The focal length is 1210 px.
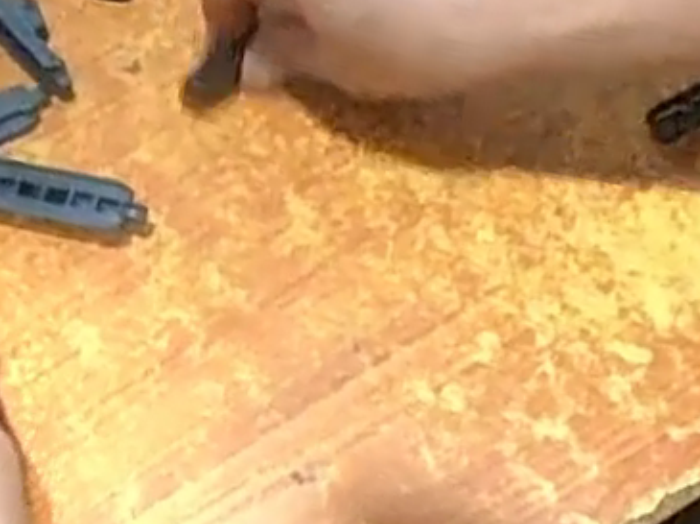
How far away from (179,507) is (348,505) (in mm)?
53

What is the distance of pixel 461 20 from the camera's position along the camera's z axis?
13.58 inches

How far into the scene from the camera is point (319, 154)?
1.389ft

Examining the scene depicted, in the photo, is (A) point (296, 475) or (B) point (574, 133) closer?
(A) point (296, 475)

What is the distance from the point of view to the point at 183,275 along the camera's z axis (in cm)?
40.4

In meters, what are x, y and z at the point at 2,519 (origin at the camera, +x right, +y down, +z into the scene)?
(-0.091, 0.067, 0.309)

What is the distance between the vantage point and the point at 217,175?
0.420 metres

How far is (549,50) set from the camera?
1.129ft

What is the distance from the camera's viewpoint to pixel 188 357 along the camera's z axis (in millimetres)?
393

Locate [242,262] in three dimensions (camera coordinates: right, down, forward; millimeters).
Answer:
(-36, 0, 406)

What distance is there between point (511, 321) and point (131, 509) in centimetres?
13.7

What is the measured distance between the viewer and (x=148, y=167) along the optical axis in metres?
0.420

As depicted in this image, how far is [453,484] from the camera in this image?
37.3 centimetres

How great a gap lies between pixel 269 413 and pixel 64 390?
0.068 m

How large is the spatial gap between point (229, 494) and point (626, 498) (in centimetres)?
12.3

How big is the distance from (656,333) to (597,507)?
6.3 centimetres

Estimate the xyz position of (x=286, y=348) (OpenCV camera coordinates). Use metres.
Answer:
(-0.021, 0.028, 0.394)

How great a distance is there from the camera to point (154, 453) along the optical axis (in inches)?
14.95

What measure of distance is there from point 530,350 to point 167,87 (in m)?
0.159
